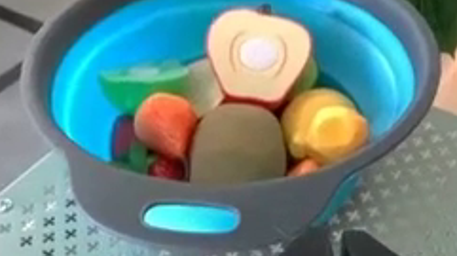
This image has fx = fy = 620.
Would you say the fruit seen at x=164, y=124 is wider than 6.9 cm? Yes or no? no
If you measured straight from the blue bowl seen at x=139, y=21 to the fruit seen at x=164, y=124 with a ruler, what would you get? The fruit seen at x=164, y=124 lies at a distance from the blue bowl seen at x=139, y=21 of about 8.5 cm.
